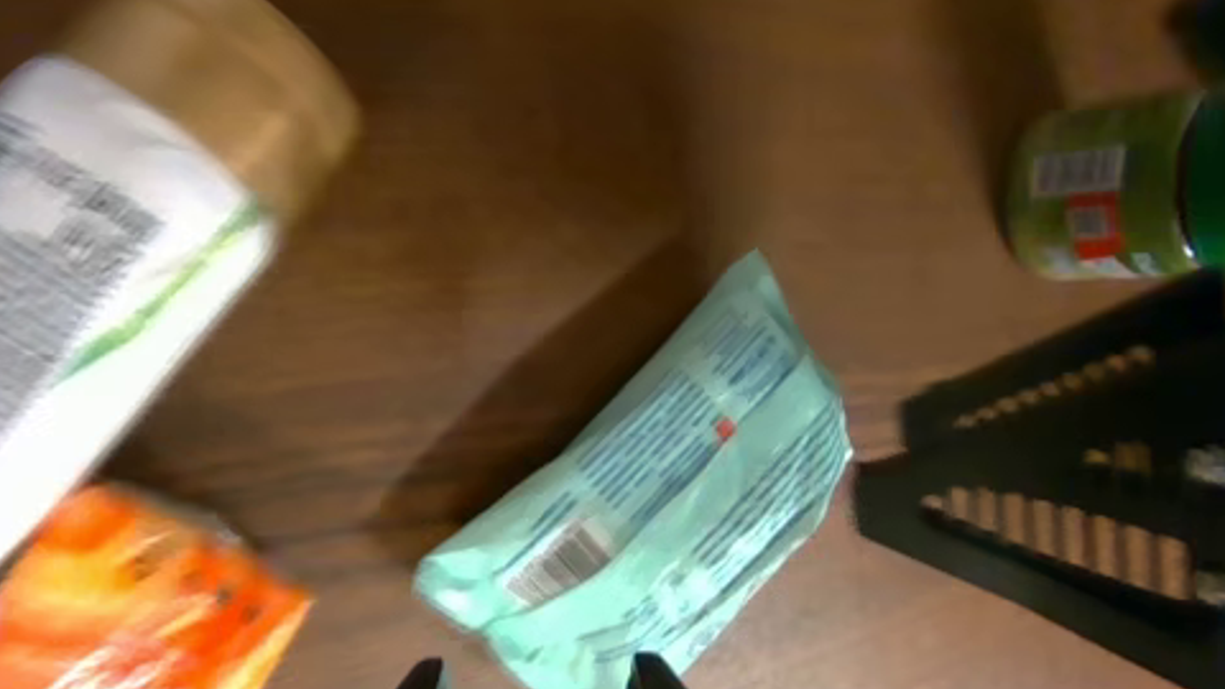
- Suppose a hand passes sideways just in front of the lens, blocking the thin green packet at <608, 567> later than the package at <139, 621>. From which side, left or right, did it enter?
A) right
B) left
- B
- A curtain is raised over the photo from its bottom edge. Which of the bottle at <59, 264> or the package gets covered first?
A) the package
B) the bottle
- A
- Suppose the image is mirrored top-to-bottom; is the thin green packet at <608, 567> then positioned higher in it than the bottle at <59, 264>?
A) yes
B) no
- A
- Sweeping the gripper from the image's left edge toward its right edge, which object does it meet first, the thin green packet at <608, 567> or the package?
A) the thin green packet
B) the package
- B
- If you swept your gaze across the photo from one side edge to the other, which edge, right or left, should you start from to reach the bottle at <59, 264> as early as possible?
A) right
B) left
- B
